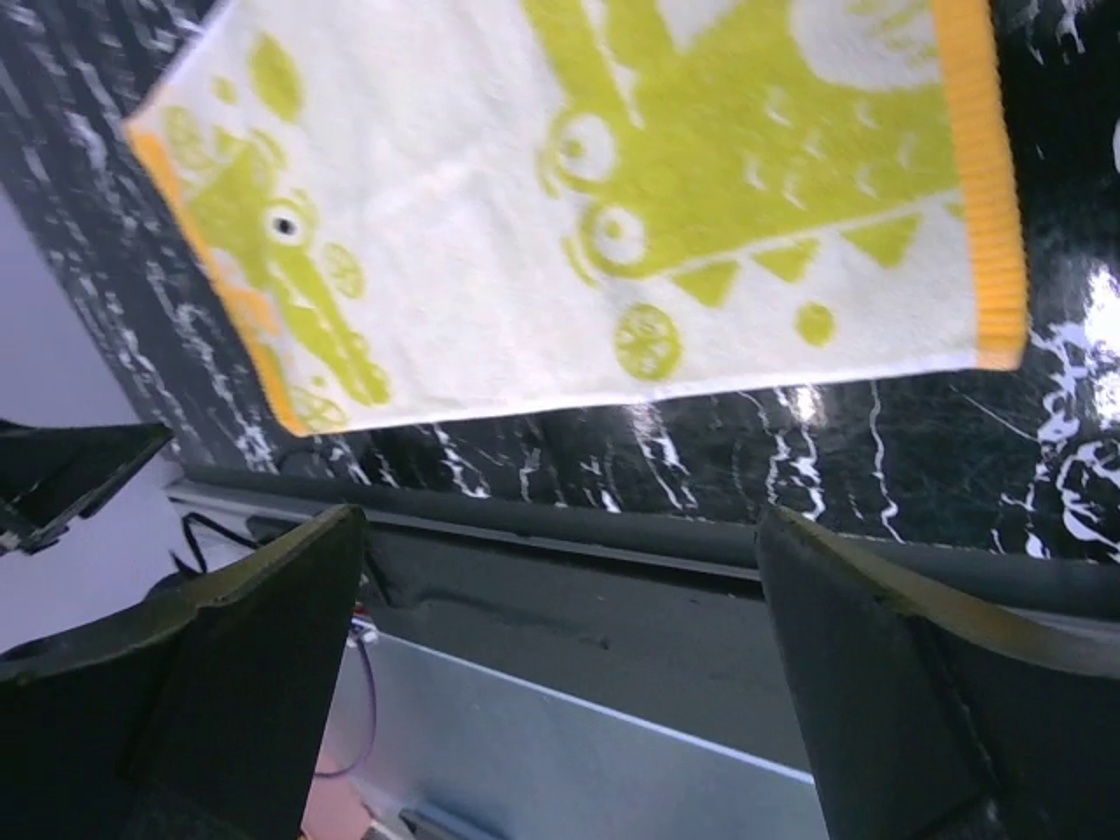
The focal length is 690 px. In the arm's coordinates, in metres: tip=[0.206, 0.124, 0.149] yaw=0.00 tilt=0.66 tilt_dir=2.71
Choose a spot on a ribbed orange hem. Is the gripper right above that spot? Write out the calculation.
Ribbed orange hem: pixel (966, 35)
Spot straight below the gripper: (794, 286)
Gap right in the image ~ 0.034 m
Gap up in the image ~ 0.082 m
Image right, in the arm's axes = (cos(yaw), sin(yaw)) = (cos(0.00), sin(0.00)) = (1.000, 0.000)
Image up, in the arm's axes = (-sin(yaw), cos(yaw)) = (0.000, 1.000)
Move = gap right * image right + gap up * image up = 0.034 * (1.000, 0.000) + 0.082 * (0.000, 1.000) = (0.034, 0.082) m
Goal = tip + move = (0.206, 0.124) + (0.034, 0.082) = (0.240, 0.206) m
Length of the move = sqrt(0.034**2 + 0.082**2) = 0.089 m
Lined up (within 0.02 m)? 0.089 >= 0.02, so no
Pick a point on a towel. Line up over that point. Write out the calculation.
Towel: pixel (483, 209)
Spot straight below the gripper: (794, 286)
Gap right in the image ~ -0.146 m
Gap up in the image ~ 0.004 m
Image right, in the arm's axes = (cos(yaw), sin(yaw)) = (cos(0.00), sin(0.00)) = (1.000, 0.000)
Image up, in the arm's axes = (-sin(yaw), cos(yaw)) = (0.000, 1.000)
Move = gap right * image right + gap up * image up = -0.146 * (1.000, 0.000) + 0.004 * (0.000, 1.000) = (-0.146, 0.004) m
Goal = tip + move = (0.206, 0.124) + (-0.146, 0.004) = (0.060, 0.128) m
Length of the move = sqrt((-0.146)**2 + 0.004**2) = 0.146 m
Lined up already (within 0.02 m)? 0.146 >= 0.02, so no
